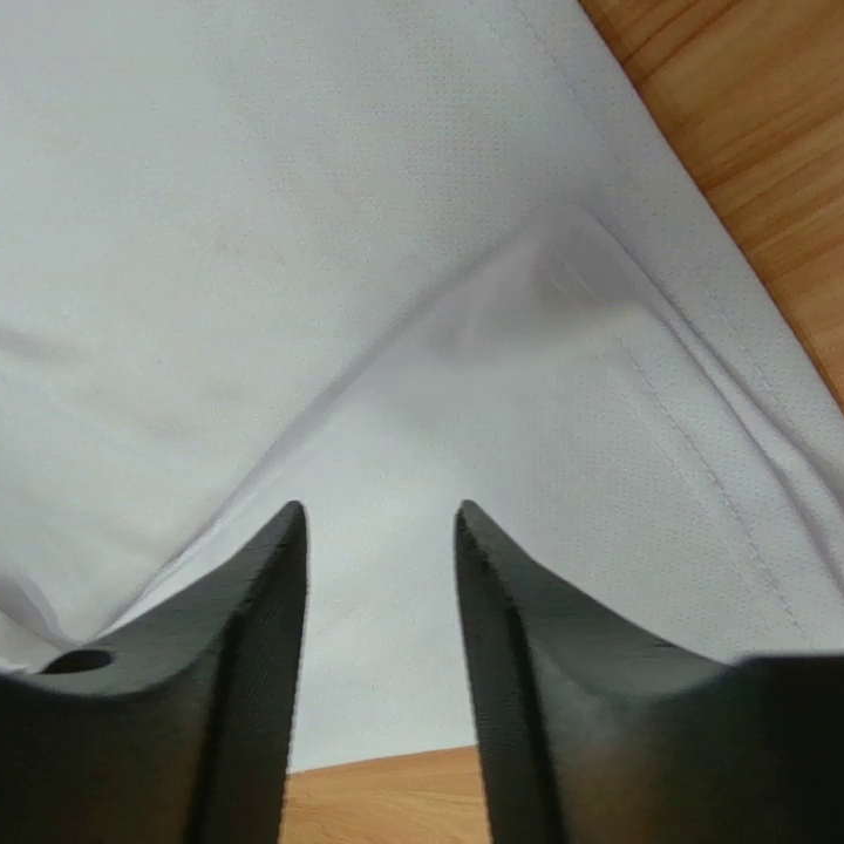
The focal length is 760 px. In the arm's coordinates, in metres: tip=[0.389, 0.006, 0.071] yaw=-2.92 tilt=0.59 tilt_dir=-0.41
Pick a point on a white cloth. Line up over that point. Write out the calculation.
White cloth: at (124, 318)
Spot straight below the gripper: (494, 385)
Gap right in the image ~ -0.129 m
Gap up in the image ~ -0.007 m (measured parallel to the ground, though from here the point appears above the landing spot)
Image right, in the arm's axes = (cos(yaw), sin(yaw)) = (cos(-2.92), sin(-2.92)) = (-0.976, -0.220)
Image up, in the arm's axes = (-sin(yaw), cos(yaw)) = (0.220, -0.976)
Move = gap right * image right + gap up * image up = -0.129 * (-0.976, -0.220) + (-0.007) * (0.220, -0.976) = (0.124, 0.035) m
Goal = tip + move = (0.389, 0.006) + (0.124, 0.035) = (0.513, 0.041) m
Length of the move = sqrt(0.124**2 + 0.035**2) = 0.129 m
Lined up already (within 0.02 m)? 0.129 >= 0.02, so no
